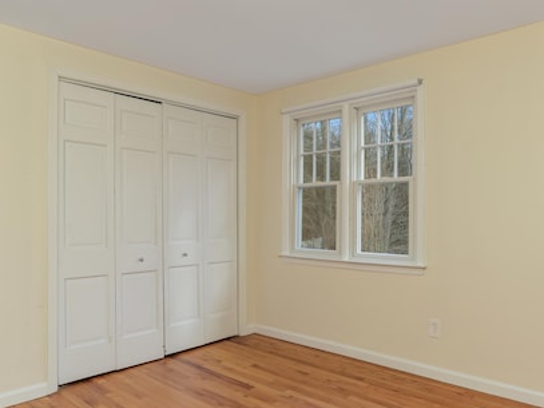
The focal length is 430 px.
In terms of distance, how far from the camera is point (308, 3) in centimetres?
252

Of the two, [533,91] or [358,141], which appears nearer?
[533,91]

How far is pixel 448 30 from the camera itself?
2.75 m

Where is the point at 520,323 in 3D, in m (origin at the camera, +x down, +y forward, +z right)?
(0.78, 2.57, 1.62)

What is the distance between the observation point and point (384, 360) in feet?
10.8

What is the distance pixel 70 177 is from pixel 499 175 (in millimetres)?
3015

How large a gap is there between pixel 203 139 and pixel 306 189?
1054 millimetres

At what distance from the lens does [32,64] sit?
124 inches

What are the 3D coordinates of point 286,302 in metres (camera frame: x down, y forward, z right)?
(0.96, 4.14, 0.15)

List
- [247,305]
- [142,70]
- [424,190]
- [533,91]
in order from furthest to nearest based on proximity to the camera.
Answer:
1. [247,305]
2. [142,70]
3. [424,190]
4. [533,91]

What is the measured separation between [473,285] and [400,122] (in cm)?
142

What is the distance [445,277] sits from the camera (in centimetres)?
295

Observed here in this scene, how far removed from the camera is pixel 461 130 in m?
2.91

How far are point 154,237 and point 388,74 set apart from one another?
7.69 feet

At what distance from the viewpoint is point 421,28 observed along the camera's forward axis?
2.75m

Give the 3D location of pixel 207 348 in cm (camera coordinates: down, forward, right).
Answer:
(132, 397, -57)

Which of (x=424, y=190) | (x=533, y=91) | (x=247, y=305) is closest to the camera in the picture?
(x=533, y=91)

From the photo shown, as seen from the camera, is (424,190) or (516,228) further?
(424,190)

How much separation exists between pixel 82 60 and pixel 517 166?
3149mm

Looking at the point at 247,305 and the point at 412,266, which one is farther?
the point at 247,305

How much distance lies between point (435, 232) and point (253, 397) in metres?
1.73

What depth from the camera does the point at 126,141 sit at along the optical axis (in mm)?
3595

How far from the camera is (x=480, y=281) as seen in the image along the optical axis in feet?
9.09
